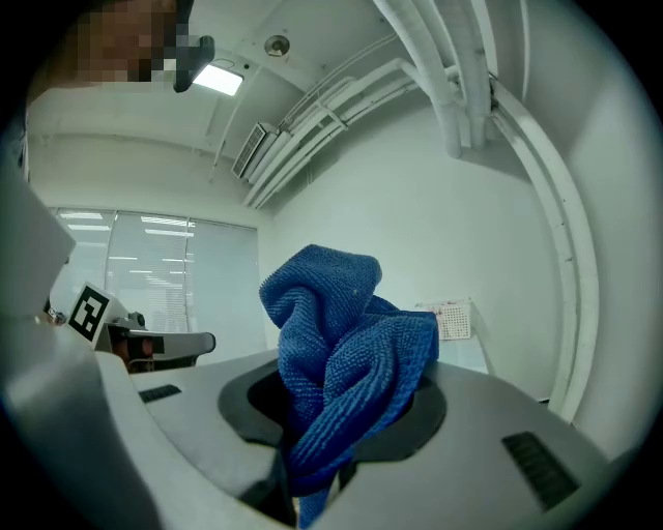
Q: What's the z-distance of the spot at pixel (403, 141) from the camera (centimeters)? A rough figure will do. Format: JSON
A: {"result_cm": 117}
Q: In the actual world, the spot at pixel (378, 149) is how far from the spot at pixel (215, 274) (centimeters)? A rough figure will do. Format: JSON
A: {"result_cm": 258}
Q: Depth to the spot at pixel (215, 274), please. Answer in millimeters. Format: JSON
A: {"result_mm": 1942}
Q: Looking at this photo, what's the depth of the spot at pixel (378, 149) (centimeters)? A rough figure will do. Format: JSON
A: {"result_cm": 135}
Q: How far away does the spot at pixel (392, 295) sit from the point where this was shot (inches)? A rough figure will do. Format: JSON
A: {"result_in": 49}
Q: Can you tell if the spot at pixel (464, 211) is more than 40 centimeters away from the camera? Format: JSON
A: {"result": true}
